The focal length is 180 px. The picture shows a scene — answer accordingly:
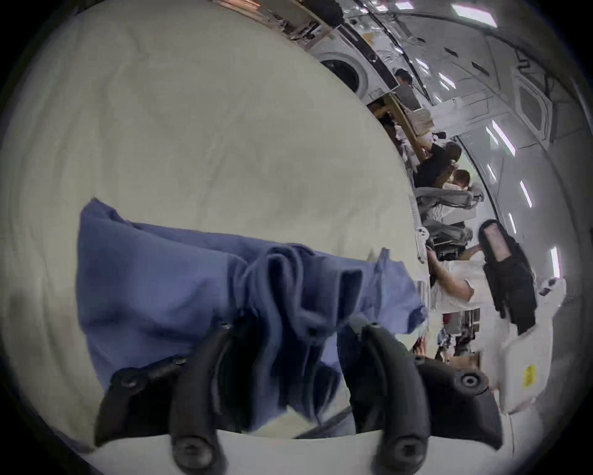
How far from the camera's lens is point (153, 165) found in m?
0.103

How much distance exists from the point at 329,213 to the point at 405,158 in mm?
1315

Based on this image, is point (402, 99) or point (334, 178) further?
point (402, 99)

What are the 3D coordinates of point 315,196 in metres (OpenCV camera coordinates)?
(0.025, -0.057, 0.235)

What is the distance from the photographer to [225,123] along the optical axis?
15.6 cm

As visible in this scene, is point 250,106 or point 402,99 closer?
point 250,106

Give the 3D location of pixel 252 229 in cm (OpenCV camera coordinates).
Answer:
(-4.1, -0.8, 15.9)

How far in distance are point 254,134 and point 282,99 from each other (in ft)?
0.415

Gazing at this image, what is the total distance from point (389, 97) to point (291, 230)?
4.668ft

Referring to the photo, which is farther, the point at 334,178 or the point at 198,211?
the point at 334,178

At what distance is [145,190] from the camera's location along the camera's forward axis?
97mm

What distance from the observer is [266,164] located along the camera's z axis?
7.31 inches

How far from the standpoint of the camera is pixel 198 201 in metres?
0.128

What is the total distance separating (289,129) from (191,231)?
20.3 centimetres

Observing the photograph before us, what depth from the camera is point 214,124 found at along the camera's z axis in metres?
0.147

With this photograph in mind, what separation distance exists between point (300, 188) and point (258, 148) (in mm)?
72

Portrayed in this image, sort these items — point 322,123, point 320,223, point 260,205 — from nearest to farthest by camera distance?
point 260,205
point 320,223
point 322,123

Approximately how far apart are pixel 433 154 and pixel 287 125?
5.183 feet

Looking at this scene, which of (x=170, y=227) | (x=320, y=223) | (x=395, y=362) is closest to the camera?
(x=395, y=362)

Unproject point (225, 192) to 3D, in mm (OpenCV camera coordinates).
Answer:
(-64, -42, 147)

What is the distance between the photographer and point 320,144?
28.0 cm

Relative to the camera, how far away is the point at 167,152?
0.112 m

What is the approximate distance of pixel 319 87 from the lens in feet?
1.243
